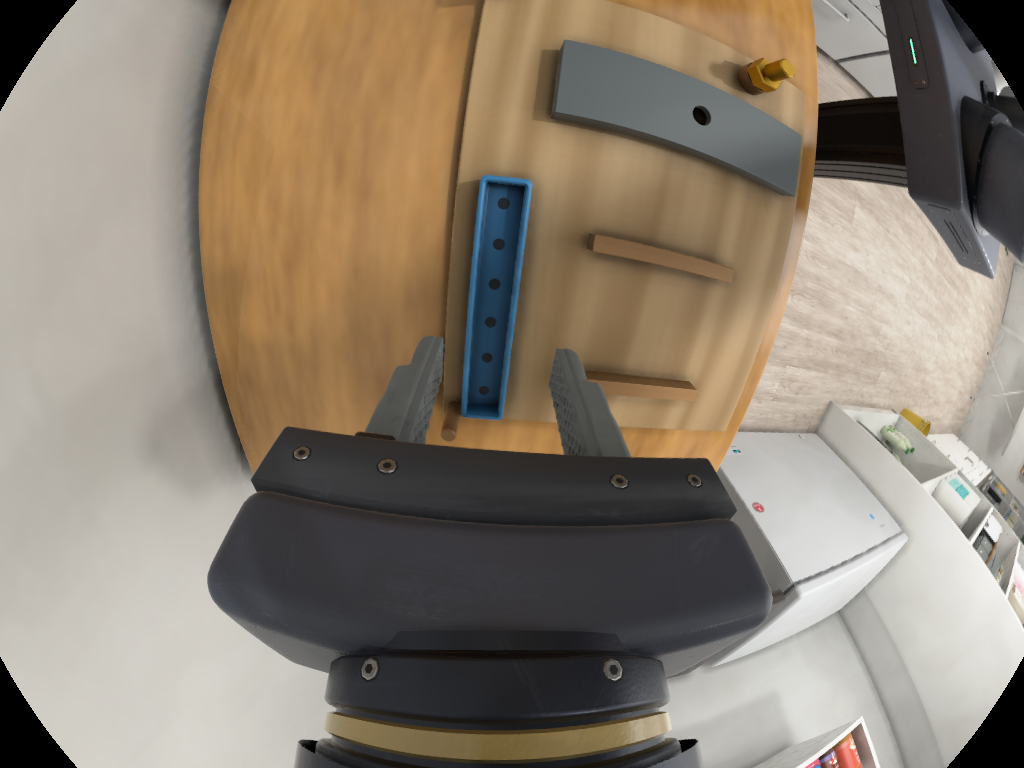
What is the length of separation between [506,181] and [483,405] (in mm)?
144

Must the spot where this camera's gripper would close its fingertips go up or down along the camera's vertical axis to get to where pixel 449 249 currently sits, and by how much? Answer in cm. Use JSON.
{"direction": "up", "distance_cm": 7.2}

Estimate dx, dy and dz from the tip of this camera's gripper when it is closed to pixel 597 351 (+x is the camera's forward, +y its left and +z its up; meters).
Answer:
(0.065, -0.064, 0.011)

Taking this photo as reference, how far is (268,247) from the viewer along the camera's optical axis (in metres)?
0.190

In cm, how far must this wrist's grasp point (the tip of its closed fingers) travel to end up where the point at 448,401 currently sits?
9.0

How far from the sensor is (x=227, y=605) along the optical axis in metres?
0.036

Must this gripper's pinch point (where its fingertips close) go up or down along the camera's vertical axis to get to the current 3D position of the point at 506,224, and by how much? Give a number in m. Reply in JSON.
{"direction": "up", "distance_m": 0.080}

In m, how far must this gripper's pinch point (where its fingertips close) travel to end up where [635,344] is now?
0.111

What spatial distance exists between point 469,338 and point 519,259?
2.13 inches

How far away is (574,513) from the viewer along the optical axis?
65 millimetres

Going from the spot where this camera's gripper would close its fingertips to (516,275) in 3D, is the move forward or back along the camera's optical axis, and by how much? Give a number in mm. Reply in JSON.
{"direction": "forward", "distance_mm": 22}

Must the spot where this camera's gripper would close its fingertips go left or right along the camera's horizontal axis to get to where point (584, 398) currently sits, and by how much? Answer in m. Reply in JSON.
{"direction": "right", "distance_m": 0.033}

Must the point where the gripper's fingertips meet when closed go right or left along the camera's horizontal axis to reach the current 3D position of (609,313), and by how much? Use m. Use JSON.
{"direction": "right", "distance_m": 0.069}

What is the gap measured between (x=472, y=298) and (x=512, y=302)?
2.3cm

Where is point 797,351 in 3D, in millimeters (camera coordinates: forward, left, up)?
(1179, -1260, 143)

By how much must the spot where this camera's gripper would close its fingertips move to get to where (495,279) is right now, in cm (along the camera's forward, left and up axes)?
(3.6, 0.3, 5.1)

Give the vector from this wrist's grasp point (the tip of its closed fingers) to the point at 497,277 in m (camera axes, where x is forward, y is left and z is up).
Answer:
(0.035, 0.002, 0.052)

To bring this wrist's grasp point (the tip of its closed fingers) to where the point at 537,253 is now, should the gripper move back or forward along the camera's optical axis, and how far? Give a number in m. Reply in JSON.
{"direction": "forward", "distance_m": 0.033}

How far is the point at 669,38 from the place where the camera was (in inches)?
4.94

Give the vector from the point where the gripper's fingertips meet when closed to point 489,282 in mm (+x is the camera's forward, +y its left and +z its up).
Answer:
(36, 7, 49)
